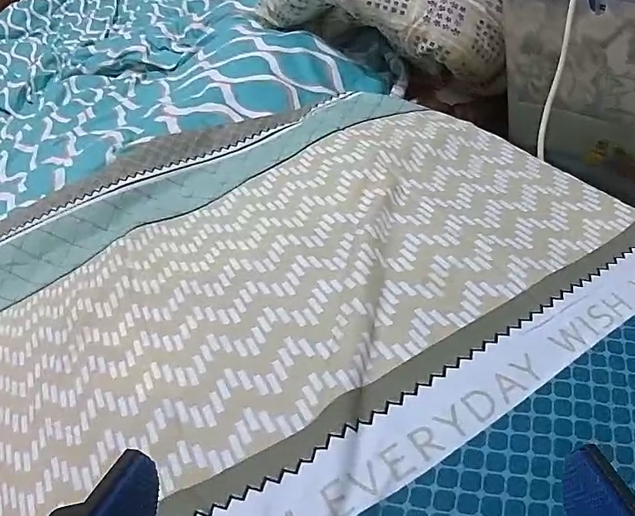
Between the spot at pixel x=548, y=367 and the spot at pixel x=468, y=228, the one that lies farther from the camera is the spot at pixel x=468, y=228.
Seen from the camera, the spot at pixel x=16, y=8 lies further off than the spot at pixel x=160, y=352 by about 49 inches.
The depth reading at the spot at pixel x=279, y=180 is 19 inches.
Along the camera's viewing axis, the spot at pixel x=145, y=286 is 15 inches out.
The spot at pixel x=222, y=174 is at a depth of 20 inches.
